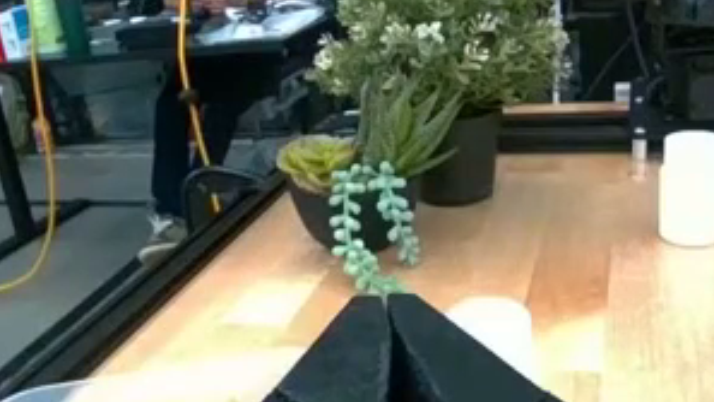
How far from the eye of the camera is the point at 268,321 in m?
0.51

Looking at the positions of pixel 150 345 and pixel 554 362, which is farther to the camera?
pixel 150 345

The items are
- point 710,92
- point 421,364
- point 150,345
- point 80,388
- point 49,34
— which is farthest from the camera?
point 49,34

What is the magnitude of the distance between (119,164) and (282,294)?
3456 millimetres

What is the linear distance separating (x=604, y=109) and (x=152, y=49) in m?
1.67

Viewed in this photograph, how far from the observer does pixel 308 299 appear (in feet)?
1.74

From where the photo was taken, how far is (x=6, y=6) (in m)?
2.37

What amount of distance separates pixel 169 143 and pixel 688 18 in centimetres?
225.7

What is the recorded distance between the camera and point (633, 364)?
423mm

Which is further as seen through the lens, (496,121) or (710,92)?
(710,92)

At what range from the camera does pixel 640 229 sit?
580 mm

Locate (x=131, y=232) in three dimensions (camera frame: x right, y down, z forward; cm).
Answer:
(-89.1, 12.3, 299.6)

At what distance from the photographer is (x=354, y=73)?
59.8cm

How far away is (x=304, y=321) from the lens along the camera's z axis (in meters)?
0.50

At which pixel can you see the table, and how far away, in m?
[616, 330], 0.455 m

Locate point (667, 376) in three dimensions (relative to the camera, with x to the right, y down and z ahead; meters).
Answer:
(0.157, 0.090, 0.412)

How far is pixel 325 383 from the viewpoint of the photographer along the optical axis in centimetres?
7.7

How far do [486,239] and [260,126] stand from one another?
2203 millimetres
